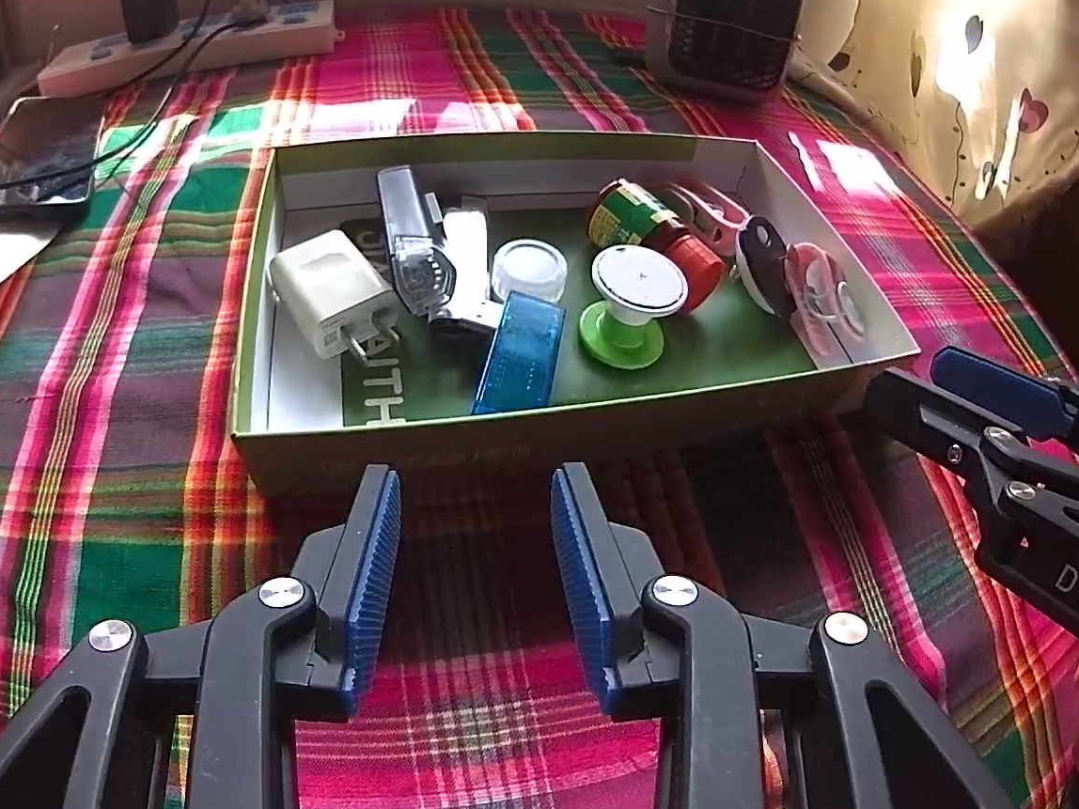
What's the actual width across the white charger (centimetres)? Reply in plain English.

I'd say 3.4 cm.

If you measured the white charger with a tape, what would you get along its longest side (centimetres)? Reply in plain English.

Maybe 5.0 cm.

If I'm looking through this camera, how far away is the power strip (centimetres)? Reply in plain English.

Estimated at 38.2 cm.

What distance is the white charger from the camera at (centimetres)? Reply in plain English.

Roughly 19.3 cm.

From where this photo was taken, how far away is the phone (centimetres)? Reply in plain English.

The camera is 27.9 cm from the phone.

